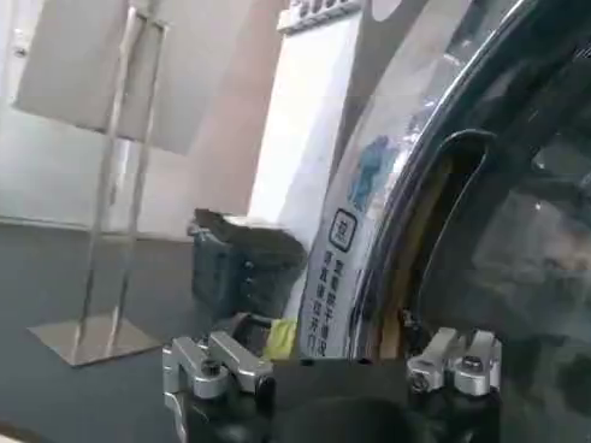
What is the distance between the camera and point (226,39)? 1.45 meters
please estimate depth for point (131,108) 1.26 meters
Distance of point (153,283) from the lens? 2.05 meters
Now determine: point (263,267) or point (130,55), which is farther from the camera? Point (263,267)
